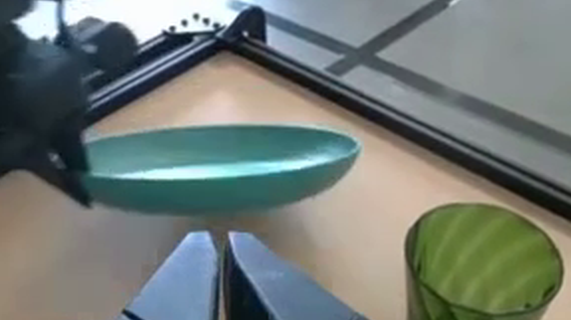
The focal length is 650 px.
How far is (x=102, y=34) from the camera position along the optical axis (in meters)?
0.448

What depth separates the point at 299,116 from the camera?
0.711m

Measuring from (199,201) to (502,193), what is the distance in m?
0.309

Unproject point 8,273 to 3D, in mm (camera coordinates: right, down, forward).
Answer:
(-247, 102, 550)

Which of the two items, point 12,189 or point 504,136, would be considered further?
point 504,136

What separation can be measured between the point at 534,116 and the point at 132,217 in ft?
5.742

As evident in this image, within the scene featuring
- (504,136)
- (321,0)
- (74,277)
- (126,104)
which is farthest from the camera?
(321,0)

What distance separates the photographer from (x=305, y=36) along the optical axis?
248.7cm

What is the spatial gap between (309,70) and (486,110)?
1489 millimetres

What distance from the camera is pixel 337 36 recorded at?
2.475m

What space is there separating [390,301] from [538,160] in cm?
155.6

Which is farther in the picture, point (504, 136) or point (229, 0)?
point (229, 0)

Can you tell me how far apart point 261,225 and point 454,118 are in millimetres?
1608

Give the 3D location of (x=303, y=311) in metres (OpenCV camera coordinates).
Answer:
(0.002, 0.018, 0.077)

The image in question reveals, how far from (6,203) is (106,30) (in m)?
0.261

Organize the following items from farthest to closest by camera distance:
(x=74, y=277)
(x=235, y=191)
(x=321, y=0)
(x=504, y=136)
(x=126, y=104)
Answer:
(x=321, y=0) → (x=504, y=136) → (x=126, y=104) → (x=74, y=277) → (x=235, y=191)

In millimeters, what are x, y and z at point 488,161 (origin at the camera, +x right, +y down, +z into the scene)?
(180, 2, 630)

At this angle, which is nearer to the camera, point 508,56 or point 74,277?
point 74,277

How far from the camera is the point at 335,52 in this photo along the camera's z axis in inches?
94.53

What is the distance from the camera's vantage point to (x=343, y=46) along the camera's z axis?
2422 millimetres

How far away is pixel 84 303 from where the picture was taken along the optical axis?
1.726 ft

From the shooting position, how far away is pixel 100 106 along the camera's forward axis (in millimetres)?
715

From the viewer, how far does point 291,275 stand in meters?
0.088
